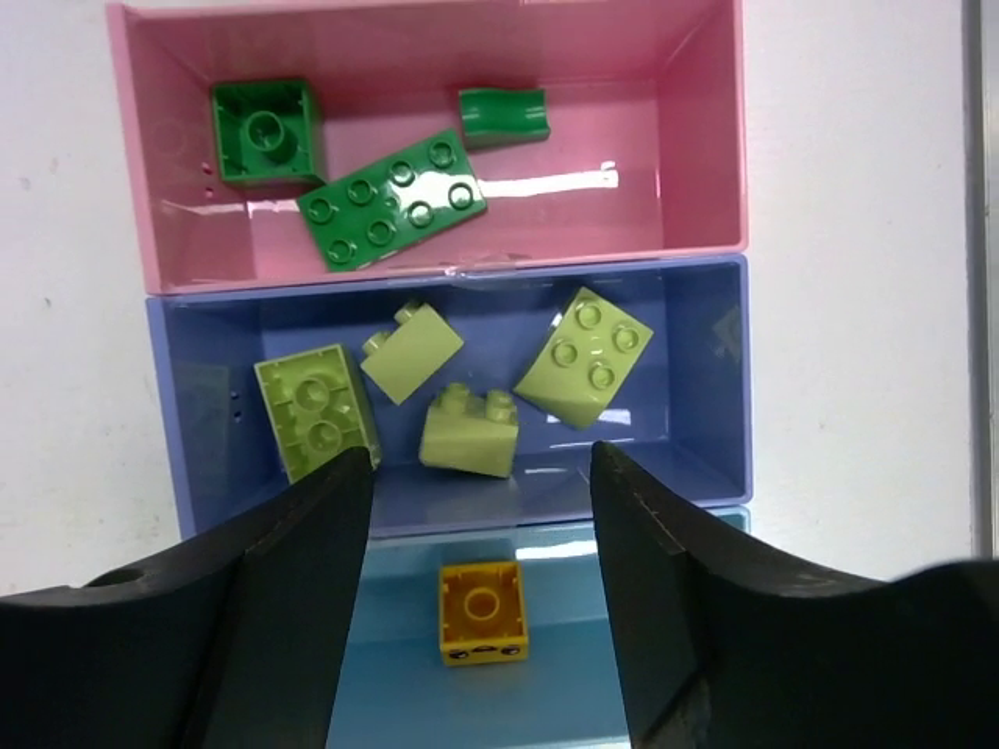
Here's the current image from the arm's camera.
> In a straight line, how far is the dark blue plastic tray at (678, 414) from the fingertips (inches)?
My estimate: 4.6 in.
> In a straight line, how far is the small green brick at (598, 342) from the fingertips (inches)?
My estimate: 3.5 in.
